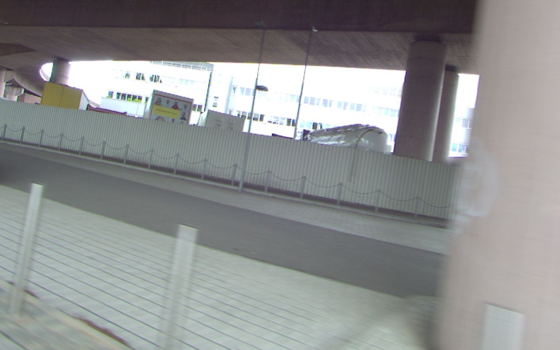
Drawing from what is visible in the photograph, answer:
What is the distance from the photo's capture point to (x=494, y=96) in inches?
133

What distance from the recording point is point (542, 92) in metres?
3.02

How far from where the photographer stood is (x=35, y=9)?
3965 cm

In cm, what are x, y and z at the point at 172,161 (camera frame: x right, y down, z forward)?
(-598, -74, 2556)

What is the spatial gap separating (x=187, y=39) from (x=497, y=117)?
32646 mm

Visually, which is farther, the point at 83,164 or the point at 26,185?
the point at 83,164

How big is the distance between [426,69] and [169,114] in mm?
15529

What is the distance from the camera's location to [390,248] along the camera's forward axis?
9.89m

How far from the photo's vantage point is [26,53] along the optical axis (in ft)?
178

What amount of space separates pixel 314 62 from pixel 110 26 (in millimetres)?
15854

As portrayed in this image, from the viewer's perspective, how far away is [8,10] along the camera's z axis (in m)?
41.8

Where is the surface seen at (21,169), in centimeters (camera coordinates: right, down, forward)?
(-806, -18, 1433)

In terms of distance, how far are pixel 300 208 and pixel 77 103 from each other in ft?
82.0

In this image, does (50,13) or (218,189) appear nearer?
(218,189)

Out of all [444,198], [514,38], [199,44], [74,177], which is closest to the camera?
[514,38]

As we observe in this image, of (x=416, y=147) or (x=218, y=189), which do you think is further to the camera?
(x=416, y=147)

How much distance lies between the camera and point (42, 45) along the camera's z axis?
47.4m

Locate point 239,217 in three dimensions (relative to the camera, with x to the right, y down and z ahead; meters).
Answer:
(-0.96, 0.98, 10.97)

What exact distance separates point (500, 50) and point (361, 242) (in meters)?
7.16

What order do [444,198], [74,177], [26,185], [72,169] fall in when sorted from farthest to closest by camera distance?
[444,198]
[72,169]
[74,177]
[26,185]

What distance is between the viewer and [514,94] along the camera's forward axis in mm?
3189

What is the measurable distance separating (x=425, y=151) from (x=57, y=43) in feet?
125

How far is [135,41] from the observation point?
37057 mm
